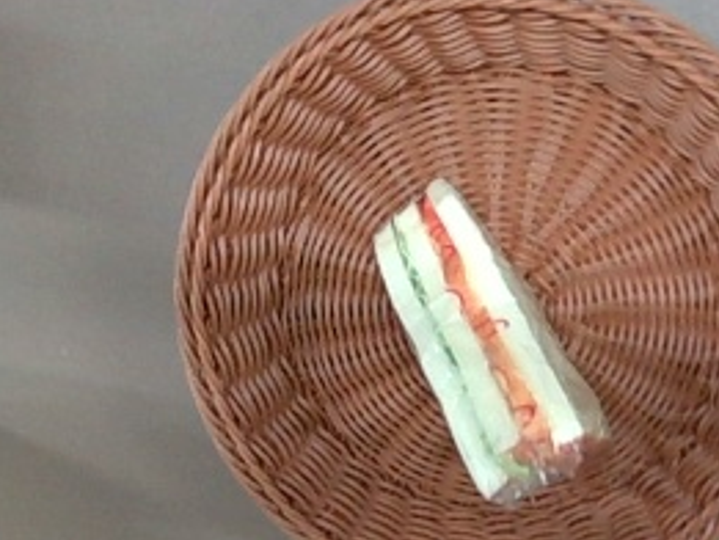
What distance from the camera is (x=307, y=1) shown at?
530 mm

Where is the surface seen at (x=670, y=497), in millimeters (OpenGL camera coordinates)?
(150, -109, -494)

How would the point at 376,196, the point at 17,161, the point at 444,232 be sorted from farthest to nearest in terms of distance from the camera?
the point at 17,161 → the point at 376,196 → the point at 444,232

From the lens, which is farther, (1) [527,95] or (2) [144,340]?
(2) [144,340]

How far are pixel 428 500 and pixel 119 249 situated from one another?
20.0cm

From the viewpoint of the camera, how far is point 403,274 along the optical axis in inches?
19.17

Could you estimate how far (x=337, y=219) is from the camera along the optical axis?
0.530 meters

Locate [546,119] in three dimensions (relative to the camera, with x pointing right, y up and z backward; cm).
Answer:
(8.7, 6.9, -50.0)

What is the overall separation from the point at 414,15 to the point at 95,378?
25.4cm

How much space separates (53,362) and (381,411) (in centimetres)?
17.6

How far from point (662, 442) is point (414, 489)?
0.421 feet

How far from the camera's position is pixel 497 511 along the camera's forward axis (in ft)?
1.756

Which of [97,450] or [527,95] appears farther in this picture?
[97,450]

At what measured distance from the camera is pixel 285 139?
0.506 meters

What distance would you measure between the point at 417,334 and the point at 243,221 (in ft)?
0.339

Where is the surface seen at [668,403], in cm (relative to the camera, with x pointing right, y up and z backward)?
(15.1, -6.4, -50.7)

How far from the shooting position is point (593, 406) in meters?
0.451

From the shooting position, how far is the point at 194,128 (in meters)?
0.551

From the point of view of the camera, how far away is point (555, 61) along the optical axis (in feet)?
1.615

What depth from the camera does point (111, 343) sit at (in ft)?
1.890

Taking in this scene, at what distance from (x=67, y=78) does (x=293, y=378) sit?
17.9 centimetres

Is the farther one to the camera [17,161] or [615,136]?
[17,161]

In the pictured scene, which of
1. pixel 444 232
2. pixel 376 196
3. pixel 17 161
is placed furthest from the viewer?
pixel 17 161
